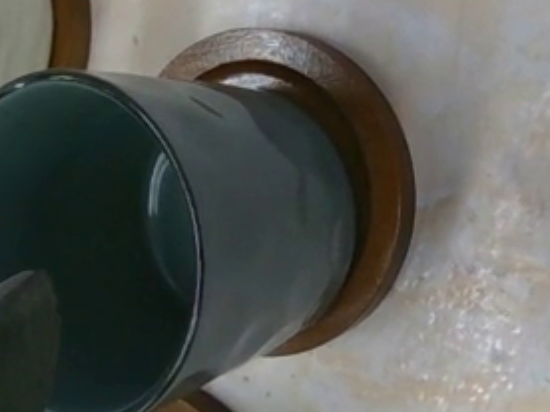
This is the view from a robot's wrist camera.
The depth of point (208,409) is 31.4 cm.
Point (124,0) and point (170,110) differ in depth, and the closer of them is point (170,110).
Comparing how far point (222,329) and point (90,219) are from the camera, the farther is point (90,219).
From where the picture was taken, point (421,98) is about 26.5 cm away.
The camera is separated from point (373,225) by 26.6 cm.
